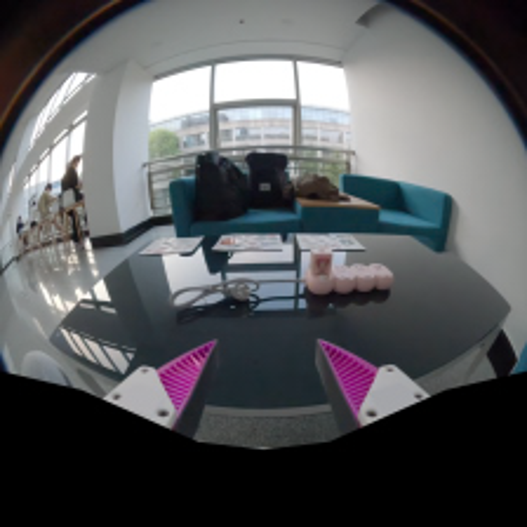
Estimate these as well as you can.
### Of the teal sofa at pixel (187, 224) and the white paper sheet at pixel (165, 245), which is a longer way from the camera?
Of the teal sofa at pixel (187, 224) and the white paper sheet at pixel (165, 245), the more remote from the camera is the teal sofa.

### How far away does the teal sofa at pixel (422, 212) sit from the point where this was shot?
The depth of the teal sofa at pixel (422, 212) is 1206 millimetres.

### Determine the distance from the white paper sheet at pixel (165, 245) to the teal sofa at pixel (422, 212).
Going straight from the white paper sheet at pixel (165, 245) to the teal sofa at pixel (422, 212) covers 1699 millimetres.

